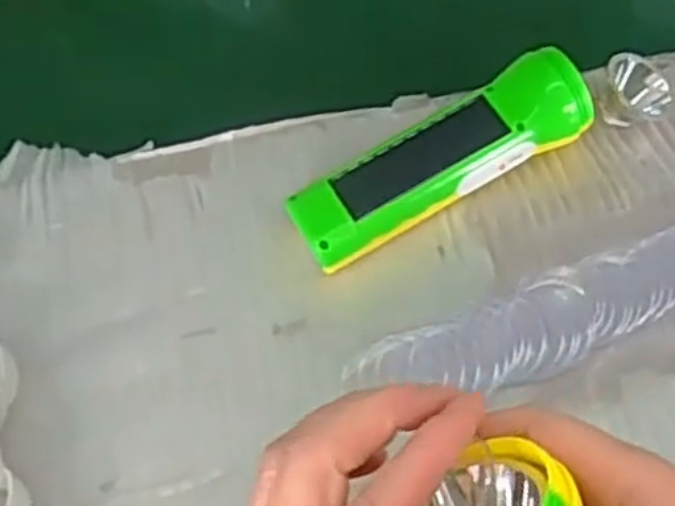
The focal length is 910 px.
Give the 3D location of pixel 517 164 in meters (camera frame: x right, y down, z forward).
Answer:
(0.094, -0.046, 0.457)

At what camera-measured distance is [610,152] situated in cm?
47.1

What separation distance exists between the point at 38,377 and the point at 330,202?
156 millimetres

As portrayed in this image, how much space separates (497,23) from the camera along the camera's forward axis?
0.59 meters

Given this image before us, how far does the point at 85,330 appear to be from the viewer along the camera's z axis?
0.46 meters

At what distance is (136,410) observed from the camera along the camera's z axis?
44.4cm

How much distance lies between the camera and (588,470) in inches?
11.07

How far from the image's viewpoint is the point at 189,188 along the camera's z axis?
49.1 cm

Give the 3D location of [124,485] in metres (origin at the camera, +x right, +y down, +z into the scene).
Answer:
(-0.090, 0.103, 0.430)

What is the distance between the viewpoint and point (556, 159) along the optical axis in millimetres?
473

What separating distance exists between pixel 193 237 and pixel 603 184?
213mm

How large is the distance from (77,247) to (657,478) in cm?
31.4

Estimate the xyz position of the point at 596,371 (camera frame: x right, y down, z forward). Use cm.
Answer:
(12.7, 5.8, 42.9)

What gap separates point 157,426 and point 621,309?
225 millimetres

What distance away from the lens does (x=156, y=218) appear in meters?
0.48

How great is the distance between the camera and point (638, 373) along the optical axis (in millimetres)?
424

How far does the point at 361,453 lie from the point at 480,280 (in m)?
0.19
